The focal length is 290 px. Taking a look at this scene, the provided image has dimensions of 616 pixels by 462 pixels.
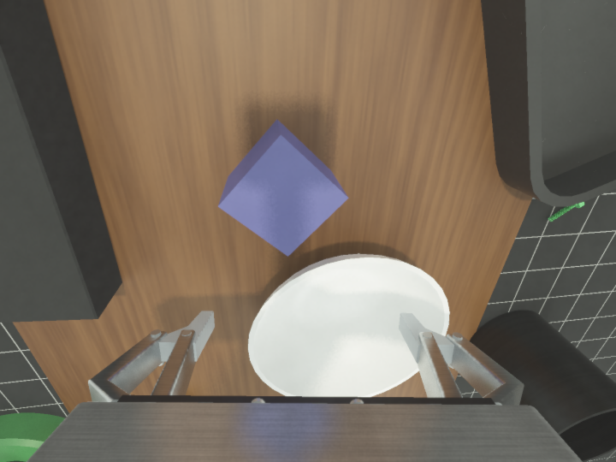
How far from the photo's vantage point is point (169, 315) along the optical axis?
194mm

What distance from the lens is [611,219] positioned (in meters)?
0.204

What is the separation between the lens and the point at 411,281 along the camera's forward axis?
7.17 inches

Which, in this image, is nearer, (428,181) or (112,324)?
(428,181)

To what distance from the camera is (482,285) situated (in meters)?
0.218

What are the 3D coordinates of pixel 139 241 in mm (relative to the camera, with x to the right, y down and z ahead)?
(-95, 6, 166)

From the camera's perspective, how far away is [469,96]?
0.150 meters

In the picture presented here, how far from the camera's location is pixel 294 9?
0.407 feet

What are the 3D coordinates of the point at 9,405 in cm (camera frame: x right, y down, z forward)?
(-21.9, 12.8, 21.6)

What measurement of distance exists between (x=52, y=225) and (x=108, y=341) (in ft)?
0.363

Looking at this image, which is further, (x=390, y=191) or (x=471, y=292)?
(x=471, y=292)

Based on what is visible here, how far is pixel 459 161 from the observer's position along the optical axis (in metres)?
0.167

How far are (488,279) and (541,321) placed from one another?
0.062m

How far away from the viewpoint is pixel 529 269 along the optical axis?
0.217 m

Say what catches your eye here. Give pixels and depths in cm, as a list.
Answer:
- bolt (565, 210): 18.9 cm
- bowl (344, 327): 21.5 cm
- block (281, 190): 12.1 cm
- mug (554, 380): 18.9 cm

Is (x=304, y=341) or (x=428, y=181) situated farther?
(x=304, y=341)

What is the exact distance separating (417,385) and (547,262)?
15.0cm

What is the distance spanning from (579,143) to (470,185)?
6.3 cm
